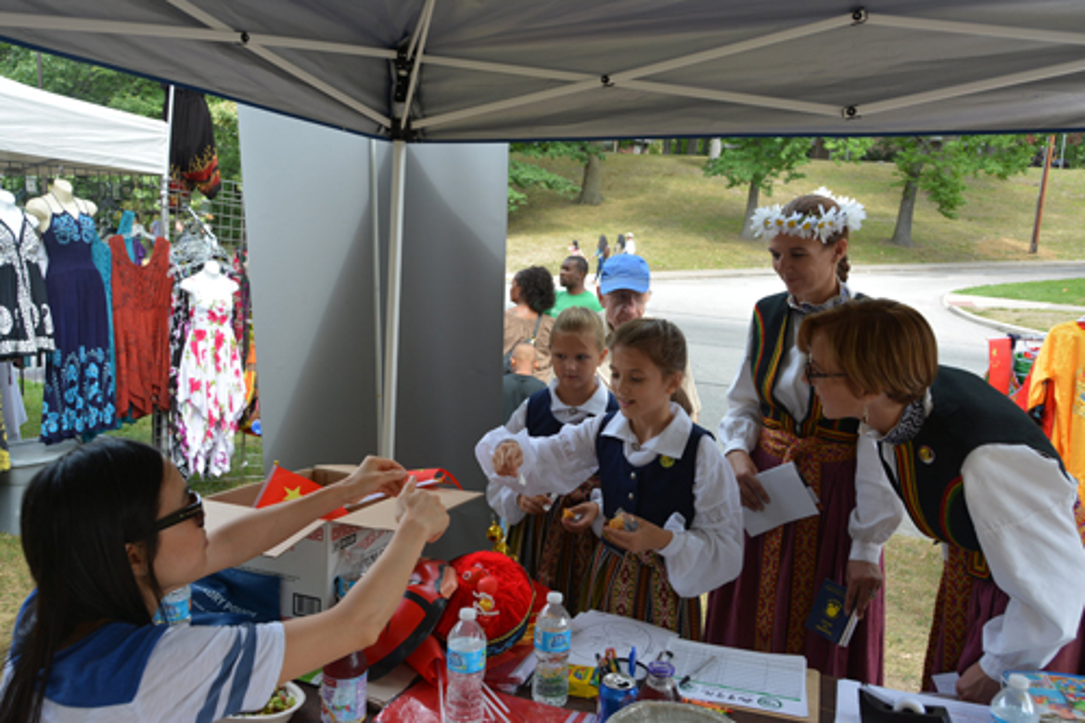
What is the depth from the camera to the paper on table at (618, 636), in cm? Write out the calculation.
Opposite edges: (571, 629), (677, 636)
Actual span parallel to the image plane ≈ 25.0 cm
Span in the image = √((677 - 571)² + (636 - 629)²) = 106 px
Focal length ≈ 740 px
Depth = focal length · actual span / span in the image = 740 · 25.0 / 106 = 174.5 cm
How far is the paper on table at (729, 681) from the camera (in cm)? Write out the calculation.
Opposite edges: (675, 668), (806, 688)
Actual span parallel to the image plane ≈ 27.9 cm
Span in the image = √((806 - 675)² + (688 - 668)²) = 133 px
Depth = focal length · actual span / span in the image = 740 · 27.9 / 133 = 155.2 cm
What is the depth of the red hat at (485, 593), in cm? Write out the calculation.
Opposite edges: (511, 557), (488, 655)
Actual span parallel to the image plane ≈ 21.7 cm
Span in the image = √((511 - 488)² + (655 - 557)²) = 101 px
Depth = focal length · actual span / span in the image = 740 · 21.7 / 101 = 159.0 cm
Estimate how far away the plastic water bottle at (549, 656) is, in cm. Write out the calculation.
Opposite edges: (554, 591), (549, 704)
Actual span parallel to the image plane ≈ 22.7 cm
Span in the image = √((554 - 549)² + (704 - 591)²) = 113 px
Depth = focal length · actual span / span in the image = 740 · 22.7 / 113 = 148.7 cm
